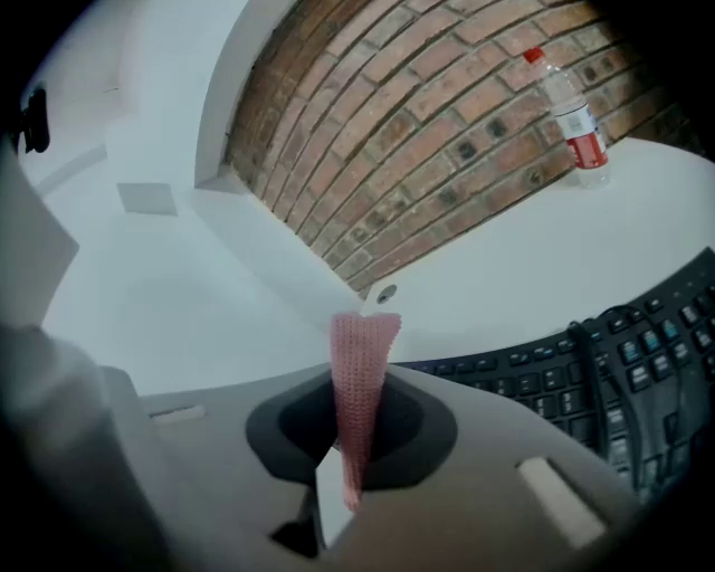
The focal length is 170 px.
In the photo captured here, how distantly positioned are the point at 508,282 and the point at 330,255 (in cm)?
47.9

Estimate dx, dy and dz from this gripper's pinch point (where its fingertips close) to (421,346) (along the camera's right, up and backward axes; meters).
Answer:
(0.099, -0.043, -0.120)

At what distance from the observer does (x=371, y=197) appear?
380mm

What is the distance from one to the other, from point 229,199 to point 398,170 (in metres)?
0.534

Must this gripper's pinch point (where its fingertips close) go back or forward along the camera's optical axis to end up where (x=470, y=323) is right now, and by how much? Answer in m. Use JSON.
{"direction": "forward", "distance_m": 0.083}

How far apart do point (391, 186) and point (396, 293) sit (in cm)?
24.7

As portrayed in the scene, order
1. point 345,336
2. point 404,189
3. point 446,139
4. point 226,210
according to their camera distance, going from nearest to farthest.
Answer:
point 345,336 → point 446,139 → point 404,189 → point 226,210

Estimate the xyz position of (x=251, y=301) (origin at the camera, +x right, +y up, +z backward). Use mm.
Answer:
(-310, -61, -449)

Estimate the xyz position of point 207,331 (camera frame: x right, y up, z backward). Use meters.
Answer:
(-0.438, -0.148, -0.386)

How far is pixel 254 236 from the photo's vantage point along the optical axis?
1.563 feet

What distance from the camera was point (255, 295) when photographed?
17.74 inches

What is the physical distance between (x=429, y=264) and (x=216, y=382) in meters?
0.656

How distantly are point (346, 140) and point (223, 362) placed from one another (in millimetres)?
663

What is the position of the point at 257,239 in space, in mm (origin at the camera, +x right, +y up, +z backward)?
(-315, 128, -480)

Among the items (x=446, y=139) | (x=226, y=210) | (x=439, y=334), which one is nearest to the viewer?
(x=439, y=334)

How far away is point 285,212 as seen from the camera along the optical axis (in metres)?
0.510

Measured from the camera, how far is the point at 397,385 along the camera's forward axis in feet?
0.239

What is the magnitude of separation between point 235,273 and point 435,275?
0.540 metres

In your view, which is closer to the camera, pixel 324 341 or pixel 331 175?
pixel 331 175

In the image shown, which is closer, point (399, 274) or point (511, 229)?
point (511, 229)

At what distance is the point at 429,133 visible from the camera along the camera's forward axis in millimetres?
250

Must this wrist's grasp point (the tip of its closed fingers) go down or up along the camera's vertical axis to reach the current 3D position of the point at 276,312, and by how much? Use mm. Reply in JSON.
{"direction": "down", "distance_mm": 40}

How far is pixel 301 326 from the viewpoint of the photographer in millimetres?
481

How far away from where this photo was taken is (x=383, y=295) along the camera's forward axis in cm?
43.8

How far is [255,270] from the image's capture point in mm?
449

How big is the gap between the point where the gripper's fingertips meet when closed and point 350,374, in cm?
4.0

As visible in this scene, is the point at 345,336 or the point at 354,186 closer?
the point at 345,336
